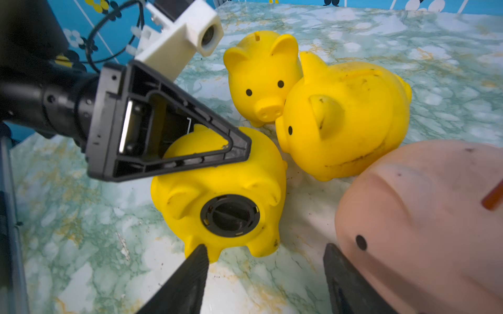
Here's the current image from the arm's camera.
**Question:** Before grasping, in my camera's picture, do I need to go up or down to point straight at the scuffed piggy bank located at column 349, row 117?
**Answer:** up

**Question:** How deep is the tipped piggy bank located at column 218, row 187 relative to the fingertips, in the gripper's pointing direction? Give it in centimetres. Number only.
**Answer:** 3

**Question:** In gripper coordinates, how is the pink piggy bank located at column 419, row 217 offset from the fingertips? Give it in centimetres. Number only. Use signs: + is right and up and forward.
**Answer:** [+7, +3, +0]

**Question:** Move the jaws to point at the tipped piggy bank located at column 218, row 187: how far each way? Give it in centimetres. Number only. Count right and up as positive.
**Answer:** [-3, +2]

**Question:** How far to the left or right of where the gripper is pointing is the scuffed piggy bank located at column 349, row 117? Give it in centimetres. Number only. Positive means right.
**Answer:** +7

**Question:** Distance, please: fingertips to the black round belly plug. Give it in centimetres. Number only.
**Answer:** 4

**Question:** Along the gripper's pointing direction, how far is the fingertip plane from the scuffed piggy bank located at column 349, row 117? Give it in centimetres. Number only.
**Answer:** 7

